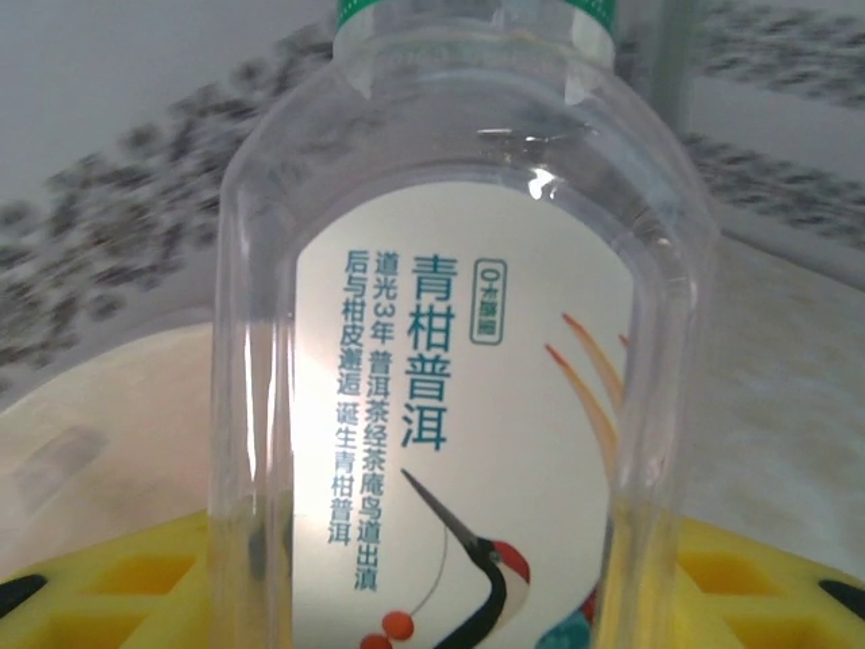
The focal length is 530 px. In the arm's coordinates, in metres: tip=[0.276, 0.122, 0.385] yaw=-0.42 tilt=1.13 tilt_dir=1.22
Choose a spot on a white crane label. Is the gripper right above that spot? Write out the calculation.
White crane label: pixel (460, 406)
Going straight down, the gripper lands at: (428, 523)
Error right in the picture ≈ 0.010 m
Error up in the picture ≈ -0.001 m
Picture right, in the arm's axes = (cos(yaw), sin(yaw)) = (cos(-0.42), sin(-0.42)) = (0.913, -0.408)
Picture up, in the arm's axes = (-sin(yaw), cos(yaw)) = (0.408, 0.913)
Move = error right × picture right + error up × picture up = 0.010 × (0.913, -0.408) + (-0.001) × (0.408, 0.913) = (0.009, -0.005) m
New position = tip + move = (0.276, 0.122) + (0.009, -0.005) = (0.285, 0.117) m
Distance to move = √(0.009² + (-0.005)²) = 0.010 m
Lined up (within 0.02 m)? 0.010 < 0.02, so yes
